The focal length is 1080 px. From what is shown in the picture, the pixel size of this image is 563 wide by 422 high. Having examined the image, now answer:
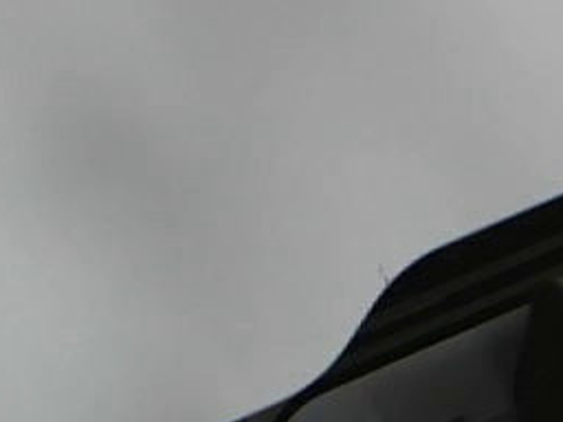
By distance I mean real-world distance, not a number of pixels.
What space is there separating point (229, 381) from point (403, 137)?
0.093m

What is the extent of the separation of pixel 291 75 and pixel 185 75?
3.3cm

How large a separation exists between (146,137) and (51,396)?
0.278 ft

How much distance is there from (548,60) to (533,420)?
0.791ft

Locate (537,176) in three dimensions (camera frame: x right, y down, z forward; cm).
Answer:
(8.0, -1.1, 35.2)

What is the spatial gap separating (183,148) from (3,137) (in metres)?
0.056

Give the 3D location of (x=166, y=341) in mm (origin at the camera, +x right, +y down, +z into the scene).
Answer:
(-36, 40, 342)

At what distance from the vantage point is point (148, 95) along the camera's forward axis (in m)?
0.334

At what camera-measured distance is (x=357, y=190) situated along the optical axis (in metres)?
0.345

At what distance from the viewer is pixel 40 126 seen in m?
0.330

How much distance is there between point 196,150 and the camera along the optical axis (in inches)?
13.28

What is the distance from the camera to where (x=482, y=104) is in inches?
13.67

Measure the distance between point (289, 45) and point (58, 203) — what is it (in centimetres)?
8.7

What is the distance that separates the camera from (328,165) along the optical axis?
34.3 cm

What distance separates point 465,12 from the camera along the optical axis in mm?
344

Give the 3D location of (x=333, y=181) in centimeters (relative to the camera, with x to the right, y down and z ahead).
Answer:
(1.6, -0.9, 34.4)

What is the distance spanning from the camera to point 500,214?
1.154 ft

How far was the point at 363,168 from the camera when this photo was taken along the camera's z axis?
34.4cm
